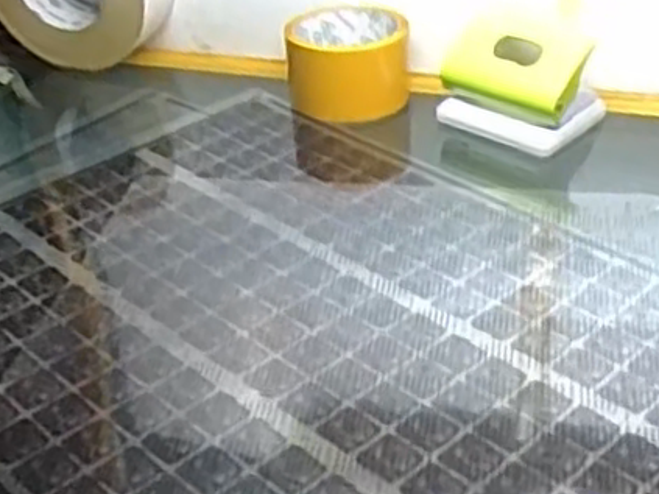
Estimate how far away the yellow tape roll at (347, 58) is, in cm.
72.9
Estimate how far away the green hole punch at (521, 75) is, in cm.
70.0
